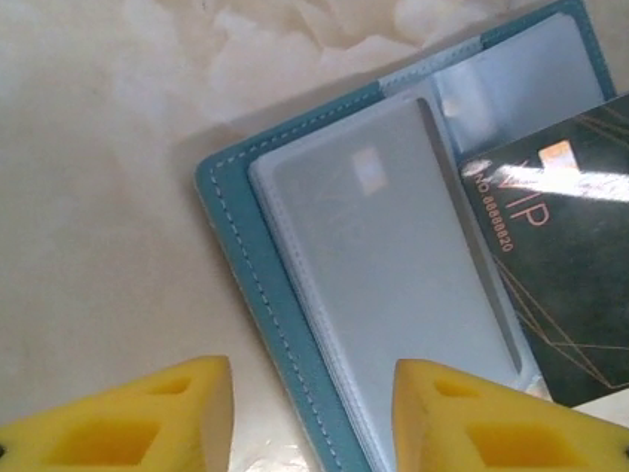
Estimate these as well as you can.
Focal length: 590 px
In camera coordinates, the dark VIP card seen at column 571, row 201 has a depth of six inches.
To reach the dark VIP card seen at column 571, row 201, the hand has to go right.
